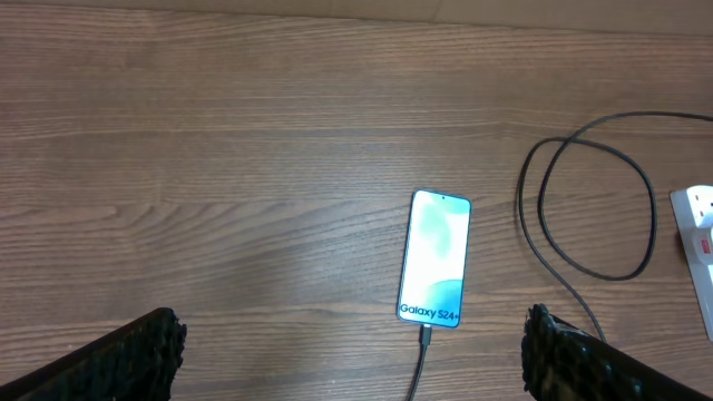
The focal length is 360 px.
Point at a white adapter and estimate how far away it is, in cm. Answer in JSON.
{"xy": [692, 201], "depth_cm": 48.6}
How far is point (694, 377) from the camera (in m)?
0.460
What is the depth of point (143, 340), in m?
0.081
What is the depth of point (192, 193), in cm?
41.8
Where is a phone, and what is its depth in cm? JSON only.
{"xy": [439, 222], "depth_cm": 44.6}
